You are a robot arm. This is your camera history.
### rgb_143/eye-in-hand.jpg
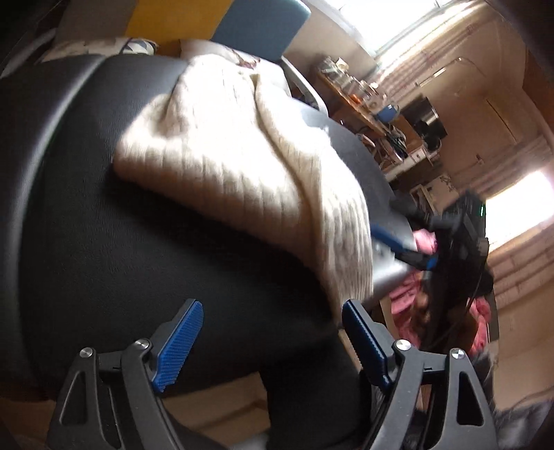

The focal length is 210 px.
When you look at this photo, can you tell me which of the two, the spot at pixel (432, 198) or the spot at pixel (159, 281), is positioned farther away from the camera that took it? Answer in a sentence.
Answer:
The spot at pixel (432, 198) is further away.
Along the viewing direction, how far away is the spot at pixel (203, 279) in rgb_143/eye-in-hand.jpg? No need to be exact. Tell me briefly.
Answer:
About 8 in.
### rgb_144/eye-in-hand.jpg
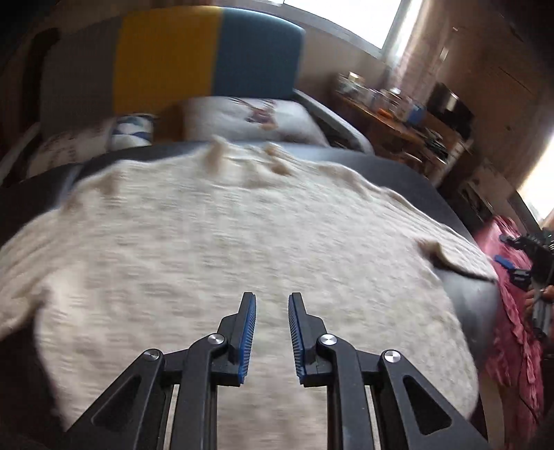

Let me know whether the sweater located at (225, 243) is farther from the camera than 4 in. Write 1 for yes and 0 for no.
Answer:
1
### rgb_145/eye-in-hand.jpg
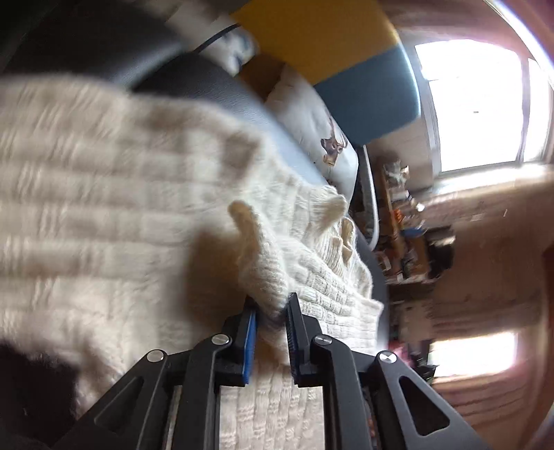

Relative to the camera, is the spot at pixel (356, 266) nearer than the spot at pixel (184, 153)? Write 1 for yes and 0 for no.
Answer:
0
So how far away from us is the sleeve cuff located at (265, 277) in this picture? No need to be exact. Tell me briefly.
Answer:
Somewhere near 4 in.
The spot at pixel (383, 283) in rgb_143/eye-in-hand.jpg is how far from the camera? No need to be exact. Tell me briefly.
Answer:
Around 15 in.
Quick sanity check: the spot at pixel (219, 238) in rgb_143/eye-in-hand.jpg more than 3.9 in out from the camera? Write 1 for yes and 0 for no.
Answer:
1
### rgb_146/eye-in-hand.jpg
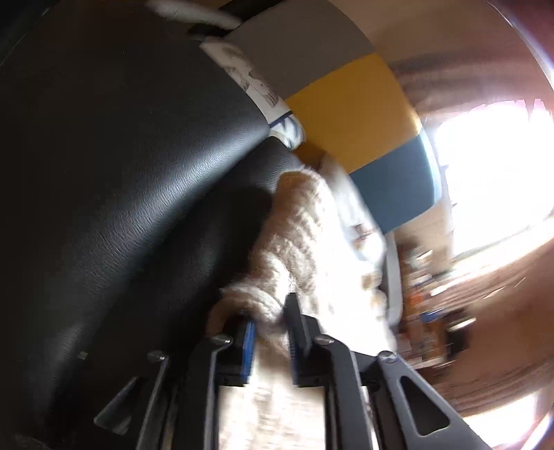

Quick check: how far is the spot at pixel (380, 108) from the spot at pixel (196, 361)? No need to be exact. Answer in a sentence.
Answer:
It comes to 33 in.
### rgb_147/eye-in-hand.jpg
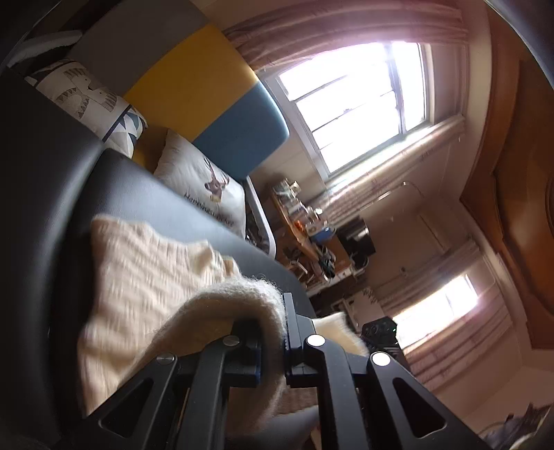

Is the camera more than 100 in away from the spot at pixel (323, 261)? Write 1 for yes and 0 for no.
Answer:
0
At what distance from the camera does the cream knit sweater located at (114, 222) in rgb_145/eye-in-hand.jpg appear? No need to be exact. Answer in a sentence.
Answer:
The depth is 3 in.
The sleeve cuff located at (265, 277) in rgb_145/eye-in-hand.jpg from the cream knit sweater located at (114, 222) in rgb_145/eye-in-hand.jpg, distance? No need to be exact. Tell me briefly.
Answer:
~3 in
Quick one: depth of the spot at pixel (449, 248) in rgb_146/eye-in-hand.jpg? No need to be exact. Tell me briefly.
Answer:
Somewhere near 46 in.
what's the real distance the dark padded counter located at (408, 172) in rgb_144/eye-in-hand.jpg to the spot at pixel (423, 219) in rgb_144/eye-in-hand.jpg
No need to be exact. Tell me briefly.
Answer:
10 in
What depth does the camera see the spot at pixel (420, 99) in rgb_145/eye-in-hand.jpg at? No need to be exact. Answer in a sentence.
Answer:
It's 29 in away.
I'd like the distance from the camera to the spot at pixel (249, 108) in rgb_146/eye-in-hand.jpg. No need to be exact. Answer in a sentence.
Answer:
The depth is 6 in.
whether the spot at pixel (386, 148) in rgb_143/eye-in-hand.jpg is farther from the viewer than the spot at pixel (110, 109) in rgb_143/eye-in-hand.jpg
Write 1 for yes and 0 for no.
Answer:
1
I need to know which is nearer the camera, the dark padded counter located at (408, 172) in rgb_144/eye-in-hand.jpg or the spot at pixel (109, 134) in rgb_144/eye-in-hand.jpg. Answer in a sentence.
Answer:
The spot at pixel (109, 134) in rgb_144/eye-in-hand.jpg is in front.
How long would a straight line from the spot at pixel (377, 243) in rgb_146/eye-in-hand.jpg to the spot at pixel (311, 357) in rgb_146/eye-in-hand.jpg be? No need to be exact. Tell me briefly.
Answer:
approx 30 in
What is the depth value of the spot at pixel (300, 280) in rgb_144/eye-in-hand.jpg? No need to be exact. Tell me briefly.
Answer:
7 in.
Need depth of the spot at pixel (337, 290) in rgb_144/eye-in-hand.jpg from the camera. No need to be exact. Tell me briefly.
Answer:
Depth: 7 in.
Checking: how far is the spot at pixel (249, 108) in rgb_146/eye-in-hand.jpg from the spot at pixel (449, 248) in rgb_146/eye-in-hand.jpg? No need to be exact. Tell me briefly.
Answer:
Around 65 in.
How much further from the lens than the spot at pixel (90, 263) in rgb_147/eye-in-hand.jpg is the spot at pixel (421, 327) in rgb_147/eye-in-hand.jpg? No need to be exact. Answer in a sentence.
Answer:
My estimate is 85 in.
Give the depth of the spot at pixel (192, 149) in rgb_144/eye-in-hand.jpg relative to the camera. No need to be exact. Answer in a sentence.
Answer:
The spot at pixel (192, 149) in rgb_144/eye-in-hand.jpg sits about 12 in away.
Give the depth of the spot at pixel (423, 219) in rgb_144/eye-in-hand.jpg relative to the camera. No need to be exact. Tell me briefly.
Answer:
14 in or so.
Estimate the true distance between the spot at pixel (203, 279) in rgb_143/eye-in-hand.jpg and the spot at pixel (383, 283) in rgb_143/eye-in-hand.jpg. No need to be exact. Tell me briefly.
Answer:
~13 in
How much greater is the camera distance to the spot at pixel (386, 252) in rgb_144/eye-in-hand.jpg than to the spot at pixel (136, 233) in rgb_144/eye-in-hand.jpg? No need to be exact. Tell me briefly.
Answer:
3 in farther.
